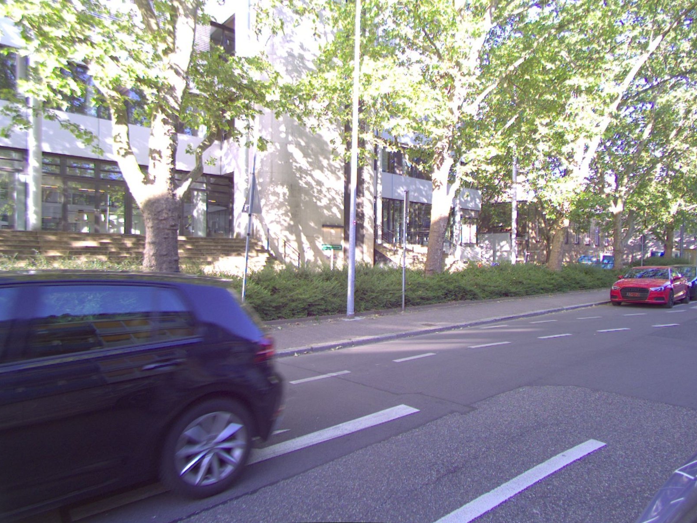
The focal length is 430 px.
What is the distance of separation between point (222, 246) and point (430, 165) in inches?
343

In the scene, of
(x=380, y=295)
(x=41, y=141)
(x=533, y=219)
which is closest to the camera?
(x=380, y=295)

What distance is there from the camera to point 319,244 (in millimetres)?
20156

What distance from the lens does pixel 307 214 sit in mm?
19658

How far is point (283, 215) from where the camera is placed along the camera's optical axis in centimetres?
1903

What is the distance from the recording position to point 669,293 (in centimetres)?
1467

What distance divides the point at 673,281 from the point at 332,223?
43.9 ft

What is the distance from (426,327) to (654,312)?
8110 millimetres

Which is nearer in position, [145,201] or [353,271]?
[145,201]

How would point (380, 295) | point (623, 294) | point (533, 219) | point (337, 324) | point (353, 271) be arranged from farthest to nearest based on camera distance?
point (533, 219) > point (623, 294) > point (380, 295) > point (353, 271) > point (337, 324)

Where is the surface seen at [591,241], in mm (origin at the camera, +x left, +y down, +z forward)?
(-33233, -2669, 59786)

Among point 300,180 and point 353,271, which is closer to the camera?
point 353,271

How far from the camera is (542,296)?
1665 cm

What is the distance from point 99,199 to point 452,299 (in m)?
15.4

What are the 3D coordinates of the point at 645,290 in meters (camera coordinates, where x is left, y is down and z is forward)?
(-10.08, 0.95, 14.85)

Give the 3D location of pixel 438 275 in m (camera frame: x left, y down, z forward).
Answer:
(-2.88, 0.44, 13.87)

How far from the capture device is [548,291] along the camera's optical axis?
1774cm

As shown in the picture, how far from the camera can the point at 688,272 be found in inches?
663

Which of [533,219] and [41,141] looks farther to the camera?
[533,219]

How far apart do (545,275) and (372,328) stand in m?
12.1

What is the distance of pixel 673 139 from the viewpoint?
27.6m

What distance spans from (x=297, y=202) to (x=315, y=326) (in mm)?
10849

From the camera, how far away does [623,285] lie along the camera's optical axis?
15.5 m
